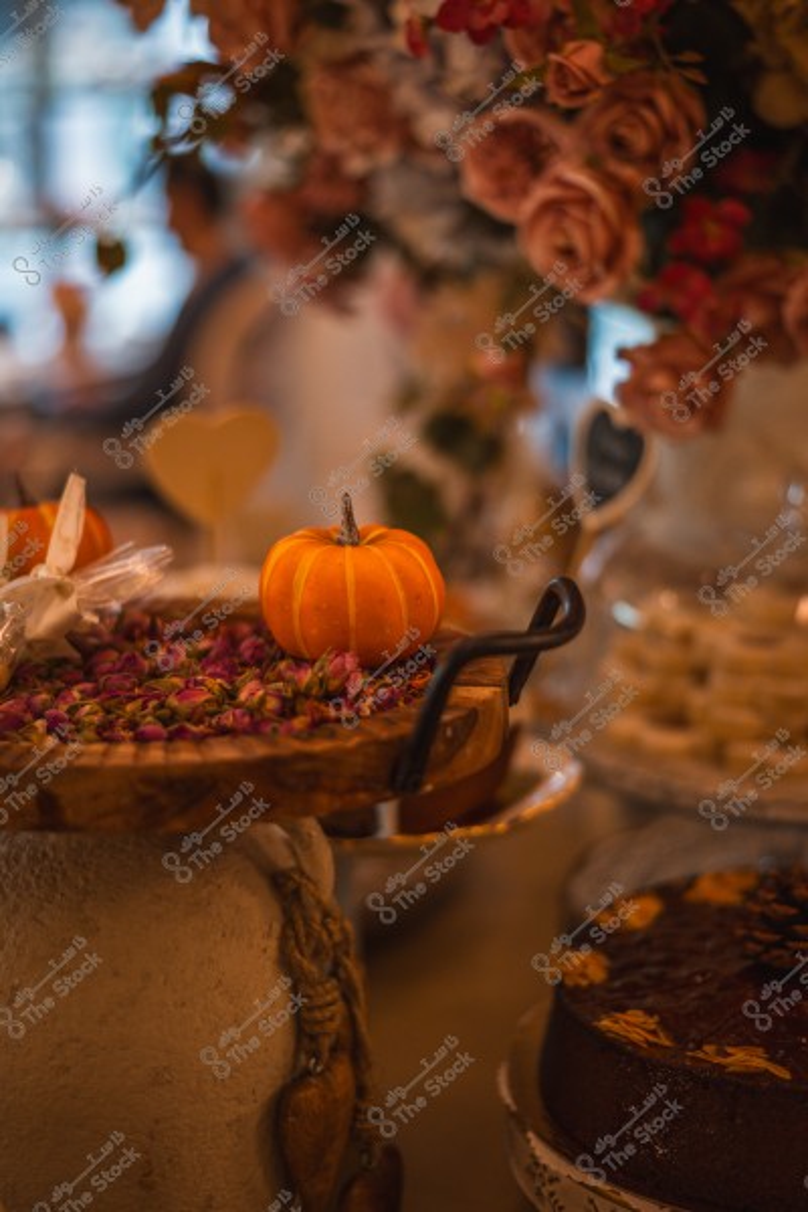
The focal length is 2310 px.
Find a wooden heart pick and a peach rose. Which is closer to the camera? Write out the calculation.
Wooden heart pick: at (213, 461), depth ≈ 132.3 cm
Peach rose: at (580, 231), depth ≈ 108.9 cm
Compare the depths: 108.9 < 132.3
Closer to the camera: peach rose
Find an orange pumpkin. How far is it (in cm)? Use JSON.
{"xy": [352, 590], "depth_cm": 90.7}
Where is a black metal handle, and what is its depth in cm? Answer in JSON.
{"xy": [518, 645], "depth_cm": 84.1}
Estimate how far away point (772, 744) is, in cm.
121.6
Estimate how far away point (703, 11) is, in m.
1.106
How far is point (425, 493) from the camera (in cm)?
159.3
